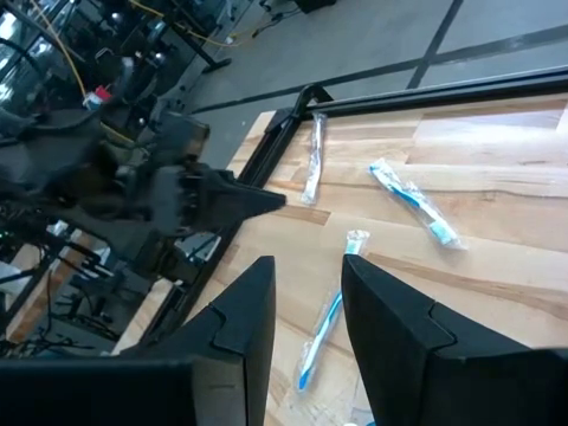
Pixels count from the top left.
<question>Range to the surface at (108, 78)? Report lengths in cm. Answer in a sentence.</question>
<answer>From the lens, the surface at (108, 78) is about 380.2 cm away.</answer>
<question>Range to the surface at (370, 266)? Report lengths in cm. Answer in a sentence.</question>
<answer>From the lens, the surface at (370, 266) is about 9.6 cm away.</answer>
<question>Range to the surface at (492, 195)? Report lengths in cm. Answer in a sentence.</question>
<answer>From the lens, the surface at (492, 195) is about 40.5 cm away.</answer>
